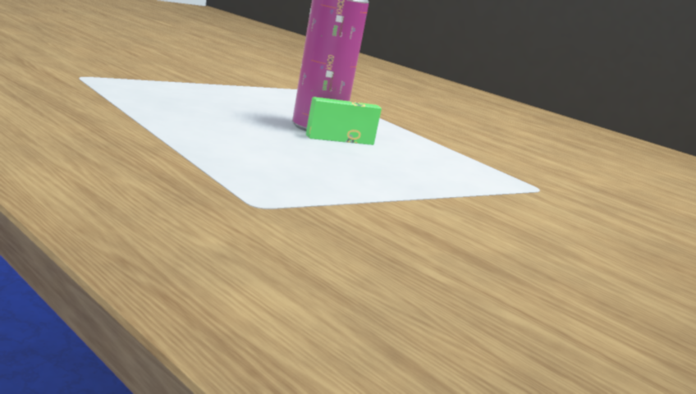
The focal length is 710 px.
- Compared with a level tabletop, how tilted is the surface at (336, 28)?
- About 90°
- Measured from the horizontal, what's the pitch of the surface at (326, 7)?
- About 90°
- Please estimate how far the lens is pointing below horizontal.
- About 18°
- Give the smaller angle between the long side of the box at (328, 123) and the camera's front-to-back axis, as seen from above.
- About 67°
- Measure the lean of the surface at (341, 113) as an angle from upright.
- About 0°
